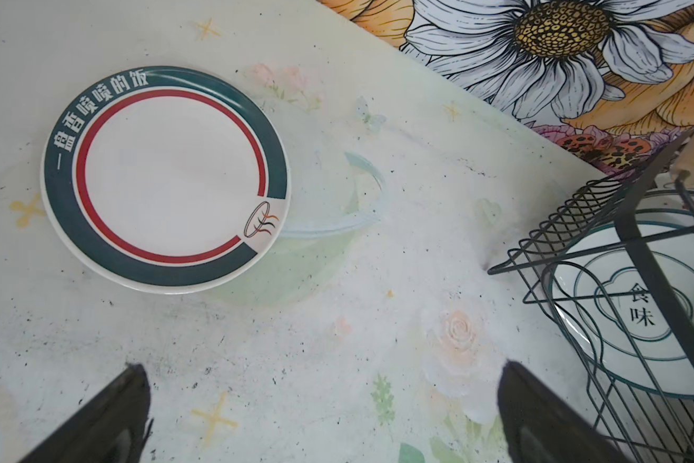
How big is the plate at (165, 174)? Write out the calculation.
Physical span ≈ 17.8 cm
Edge pixels: (165, 66), (165, 293)
Span in the image = 293 - 66 = 227 px
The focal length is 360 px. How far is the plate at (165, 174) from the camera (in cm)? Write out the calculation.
Depth = focal length * physical span / span in the image = 360 * 17.8 / 227 = 28.2 cm
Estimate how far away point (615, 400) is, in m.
0.427
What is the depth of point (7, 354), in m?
0.214
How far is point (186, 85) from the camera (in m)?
0.316
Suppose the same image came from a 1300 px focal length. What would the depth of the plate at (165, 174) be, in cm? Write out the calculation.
Depth = focal length * physical span / span in the image = 1300 * 17.8 / 227 = 101.9 cm
